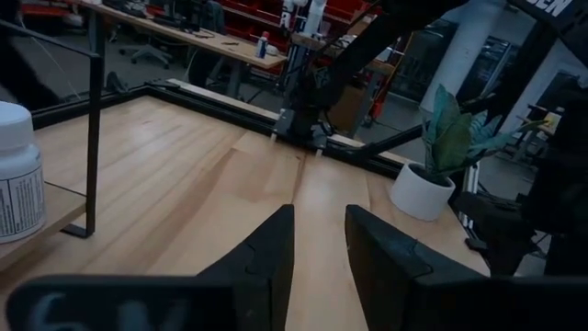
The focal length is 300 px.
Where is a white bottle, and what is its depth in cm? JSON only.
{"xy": [21, 171], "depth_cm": 20.3}
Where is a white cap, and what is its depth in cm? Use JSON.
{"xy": [16, 136], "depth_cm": 19.5}
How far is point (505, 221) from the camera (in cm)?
28.1
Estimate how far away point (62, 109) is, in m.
0.47
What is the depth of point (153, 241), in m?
0.32
